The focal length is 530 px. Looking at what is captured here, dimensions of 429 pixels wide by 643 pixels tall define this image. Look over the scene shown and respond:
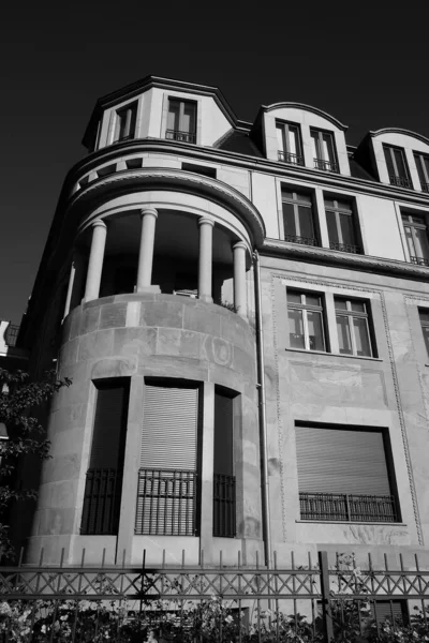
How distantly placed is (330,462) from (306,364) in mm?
3015

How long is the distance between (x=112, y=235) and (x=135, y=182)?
2.01 m

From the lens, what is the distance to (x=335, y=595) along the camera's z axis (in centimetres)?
716

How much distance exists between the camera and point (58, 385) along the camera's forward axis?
1100 centimetres

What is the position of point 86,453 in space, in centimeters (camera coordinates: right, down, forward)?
(-304, 314, 1267)

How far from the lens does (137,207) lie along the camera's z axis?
15.8 metres

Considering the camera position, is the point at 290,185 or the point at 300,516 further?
the point at 290,185

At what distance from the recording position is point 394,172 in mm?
22453

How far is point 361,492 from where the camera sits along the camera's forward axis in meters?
15.2

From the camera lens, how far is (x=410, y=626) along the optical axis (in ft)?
24.4

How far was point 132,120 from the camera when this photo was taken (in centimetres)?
2012

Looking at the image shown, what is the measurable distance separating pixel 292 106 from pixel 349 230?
5.96m

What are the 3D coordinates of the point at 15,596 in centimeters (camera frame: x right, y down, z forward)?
(-234, 323, 627)

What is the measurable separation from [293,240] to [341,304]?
2.86 metres

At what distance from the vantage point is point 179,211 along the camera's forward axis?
629 inches

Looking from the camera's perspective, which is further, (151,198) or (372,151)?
(372,151)

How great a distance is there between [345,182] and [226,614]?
1721 cm

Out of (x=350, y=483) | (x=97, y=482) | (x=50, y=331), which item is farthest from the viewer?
(x=50, y=331)

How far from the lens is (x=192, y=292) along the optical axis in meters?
18.1

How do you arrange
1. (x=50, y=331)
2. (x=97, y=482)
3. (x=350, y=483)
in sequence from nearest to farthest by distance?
(x=97, y=482)
(x=350, y=483)
(x=50, y=331)

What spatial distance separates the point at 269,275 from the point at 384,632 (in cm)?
1229

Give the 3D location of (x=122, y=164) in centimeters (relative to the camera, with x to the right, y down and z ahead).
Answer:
(-312, -535, 1817)
